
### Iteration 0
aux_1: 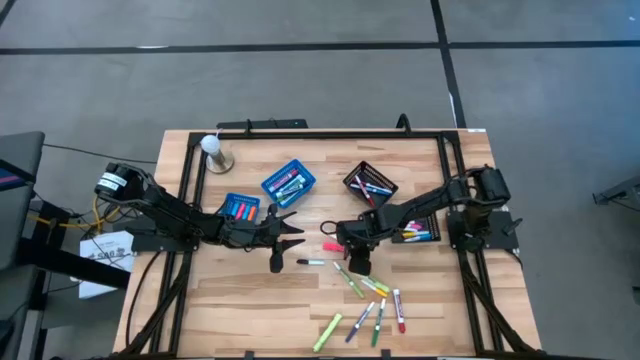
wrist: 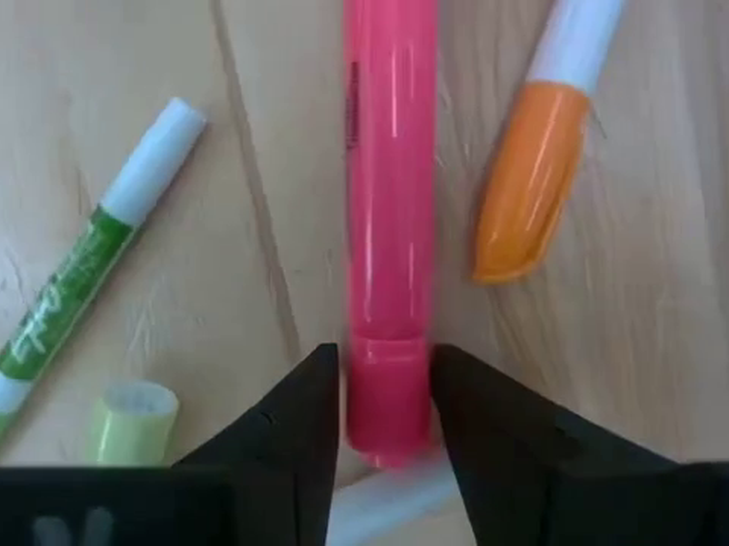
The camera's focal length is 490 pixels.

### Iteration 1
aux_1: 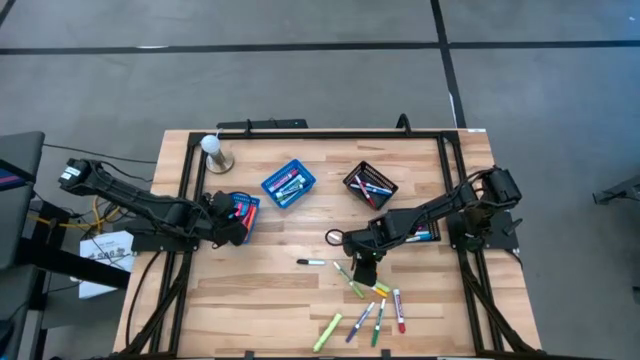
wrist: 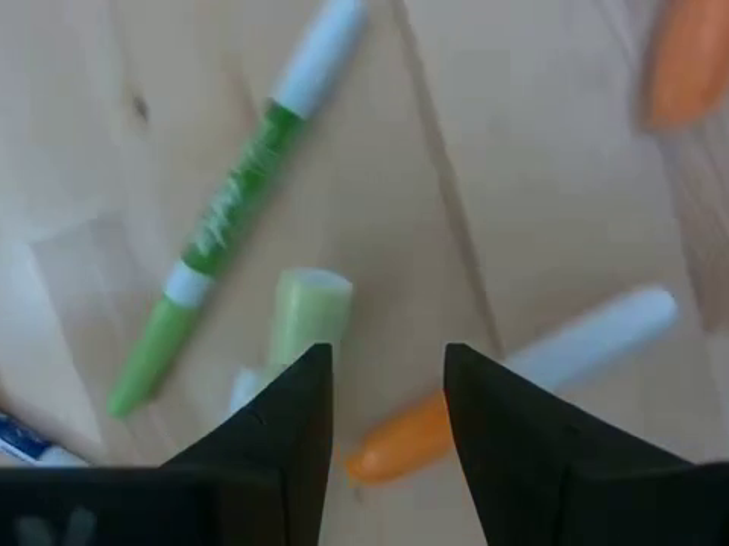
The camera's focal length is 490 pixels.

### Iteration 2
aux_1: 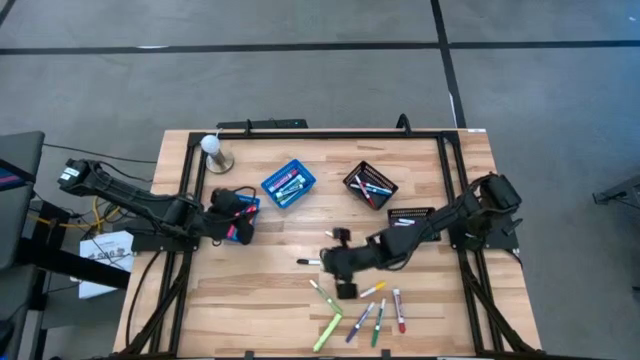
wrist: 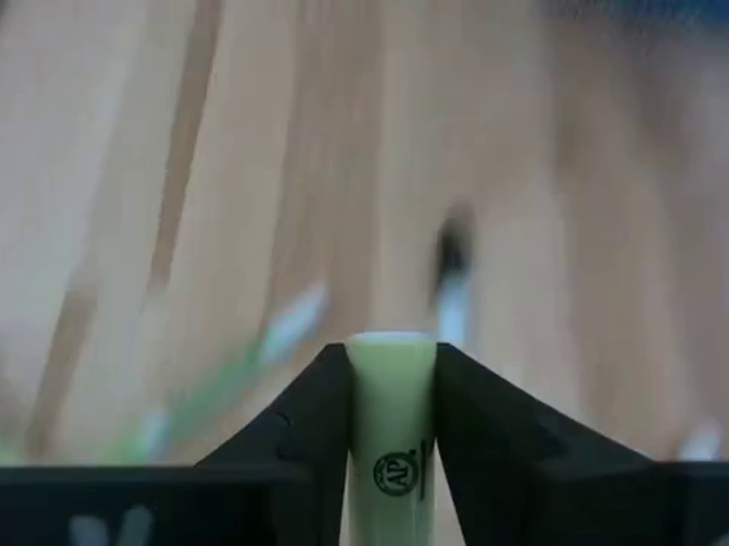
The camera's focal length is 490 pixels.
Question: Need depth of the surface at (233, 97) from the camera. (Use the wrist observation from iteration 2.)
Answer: approximately 0.247 metres

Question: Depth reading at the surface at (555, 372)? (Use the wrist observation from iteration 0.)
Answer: approximately 0.099 metres

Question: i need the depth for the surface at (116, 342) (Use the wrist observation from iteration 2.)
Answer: approximately 0.198 metres

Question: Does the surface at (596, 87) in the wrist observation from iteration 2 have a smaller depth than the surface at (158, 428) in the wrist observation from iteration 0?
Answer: no

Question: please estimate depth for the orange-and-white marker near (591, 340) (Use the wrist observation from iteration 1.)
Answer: approximately 0.118 metres

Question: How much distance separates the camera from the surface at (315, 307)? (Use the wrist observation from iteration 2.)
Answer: approximately 0.210 metres

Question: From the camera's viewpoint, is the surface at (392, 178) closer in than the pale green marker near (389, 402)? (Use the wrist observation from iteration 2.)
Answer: no

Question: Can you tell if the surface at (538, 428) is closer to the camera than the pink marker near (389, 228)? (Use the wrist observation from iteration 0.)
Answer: yes

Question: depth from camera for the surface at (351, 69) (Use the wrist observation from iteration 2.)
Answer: approximately 0.259 metres

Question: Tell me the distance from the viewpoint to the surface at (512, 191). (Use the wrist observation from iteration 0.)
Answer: approximately 0.087 metres

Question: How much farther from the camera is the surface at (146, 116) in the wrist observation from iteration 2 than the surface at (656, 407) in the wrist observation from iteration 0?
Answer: 0.141 metres

